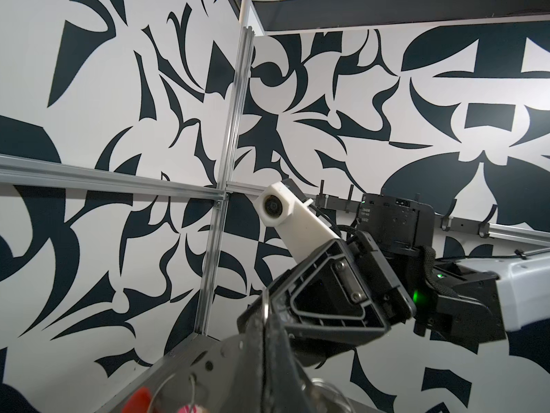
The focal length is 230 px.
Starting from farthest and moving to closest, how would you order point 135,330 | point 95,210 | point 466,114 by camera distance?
point 466,114
point 135,330
point 95,210

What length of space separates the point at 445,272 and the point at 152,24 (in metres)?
0.605

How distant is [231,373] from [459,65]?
2.700 ft

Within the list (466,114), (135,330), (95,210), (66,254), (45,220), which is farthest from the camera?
(466,114)

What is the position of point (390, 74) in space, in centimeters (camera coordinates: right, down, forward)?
(32.5, -35.0, 66.0)

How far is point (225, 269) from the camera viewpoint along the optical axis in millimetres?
775

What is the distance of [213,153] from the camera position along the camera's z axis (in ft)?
2.337

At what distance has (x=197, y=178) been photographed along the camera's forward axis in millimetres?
653

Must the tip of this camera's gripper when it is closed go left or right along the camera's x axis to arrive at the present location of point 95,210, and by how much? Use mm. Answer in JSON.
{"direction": "left", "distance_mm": 312}

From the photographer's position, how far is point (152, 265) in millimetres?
545

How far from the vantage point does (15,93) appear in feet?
0.867

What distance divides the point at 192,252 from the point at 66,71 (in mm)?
497

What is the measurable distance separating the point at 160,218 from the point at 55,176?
252 millimetres

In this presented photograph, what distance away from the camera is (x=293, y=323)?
12.6cm

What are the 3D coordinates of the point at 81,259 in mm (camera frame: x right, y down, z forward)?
(-335, 85, 382)

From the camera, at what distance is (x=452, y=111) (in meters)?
0.621

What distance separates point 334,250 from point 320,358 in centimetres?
7.5

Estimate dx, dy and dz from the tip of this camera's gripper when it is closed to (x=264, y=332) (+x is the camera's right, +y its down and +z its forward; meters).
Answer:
(0.002, -0.007, -0.014)

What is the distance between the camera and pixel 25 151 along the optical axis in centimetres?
28.3

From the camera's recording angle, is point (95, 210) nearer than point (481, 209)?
Yes

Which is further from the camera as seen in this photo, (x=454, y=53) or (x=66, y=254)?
(x=454, y=53)

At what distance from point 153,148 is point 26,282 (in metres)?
0.292

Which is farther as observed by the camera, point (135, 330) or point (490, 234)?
point (490, 234)

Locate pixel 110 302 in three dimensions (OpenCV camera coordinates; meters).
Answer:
(-0.332, 0.178, 0.451)

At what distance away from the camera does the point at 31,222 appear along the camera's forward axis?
1.005 feet

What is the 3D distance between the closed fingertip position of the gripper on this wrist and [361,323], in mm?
80

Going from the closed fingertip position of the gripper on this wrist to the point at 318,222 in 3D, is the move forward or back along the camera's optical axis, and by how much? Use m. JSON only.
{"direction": "forward", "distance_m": 0.110}
